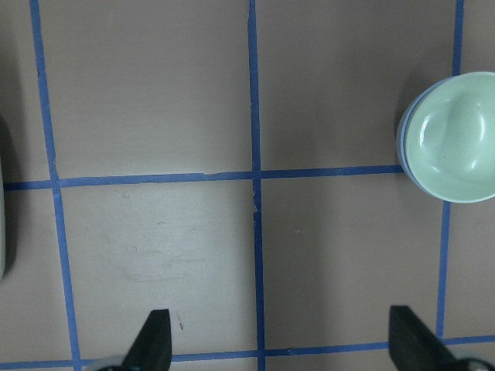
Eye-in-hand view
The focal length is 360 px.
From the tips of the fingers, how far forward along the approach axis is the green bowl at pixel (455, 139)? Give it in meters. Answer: 0.278
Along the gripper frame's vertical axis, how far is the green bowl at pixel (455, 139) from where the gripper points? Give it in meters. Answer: up by 0.083
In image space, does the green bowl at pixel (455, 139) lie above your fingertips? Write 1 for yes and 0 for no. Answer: 1
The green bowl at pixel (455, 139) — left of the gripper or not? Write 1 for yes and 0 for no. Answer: 0
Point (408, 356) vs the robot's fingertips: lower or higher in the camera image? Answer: lower
